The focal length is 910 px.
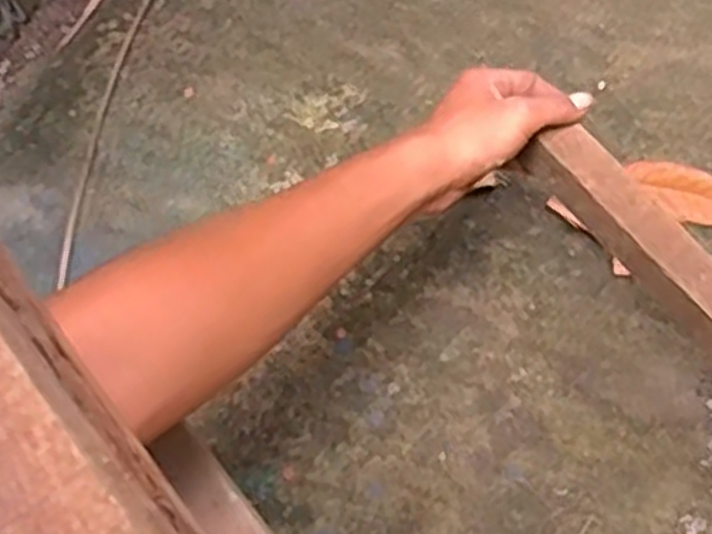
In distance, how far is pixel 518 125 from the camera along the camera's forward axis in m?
0.533

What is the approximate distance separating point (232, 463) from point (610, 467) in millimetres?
259

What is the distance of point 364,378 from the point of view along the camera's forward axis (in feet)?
2.176

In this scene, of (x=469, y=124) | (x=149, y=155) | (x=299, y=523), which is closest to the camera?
(x=469, y=124)

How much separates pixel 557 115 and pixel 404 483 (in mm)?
269

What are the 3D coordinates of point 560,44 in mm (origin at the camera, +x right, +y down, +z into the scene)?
(183, -199, 778)

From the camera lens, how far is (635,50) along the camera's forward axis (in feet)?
2.533

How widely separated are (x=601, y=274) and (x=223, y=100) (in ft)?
1.139

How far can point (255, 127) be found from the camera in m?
0.760

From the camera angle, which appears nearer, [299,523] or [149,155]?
[299,523]

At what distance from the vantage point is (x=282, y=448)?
649 millimetres

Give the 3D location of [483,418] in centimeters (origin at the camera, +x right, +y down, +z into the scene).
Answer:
(9.2, 10.5, 64.7)

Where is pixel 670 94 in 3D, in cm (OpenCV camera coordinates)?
(27.2, -14.9, 75.1)

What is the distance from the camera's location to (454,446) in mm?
638

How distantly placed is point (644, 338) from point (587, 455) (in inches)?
3.94

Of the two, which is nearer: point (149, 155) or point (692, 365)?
point (692, 365)

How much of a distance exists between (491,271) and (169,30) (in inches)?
14.39

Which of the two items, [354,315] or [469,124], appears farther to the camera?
[354,315]

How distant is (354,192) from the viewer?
484 mm

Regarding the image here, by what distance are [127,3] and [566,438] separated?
1.779 feet

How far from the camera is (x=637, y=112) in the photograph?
0.744 m

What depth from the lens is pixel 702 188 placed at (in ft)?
2.302

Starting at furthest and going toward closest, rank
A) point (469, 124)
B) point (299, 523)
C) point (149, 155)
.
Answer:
point (149, 155)
point (299, 523)
point (469, 124)
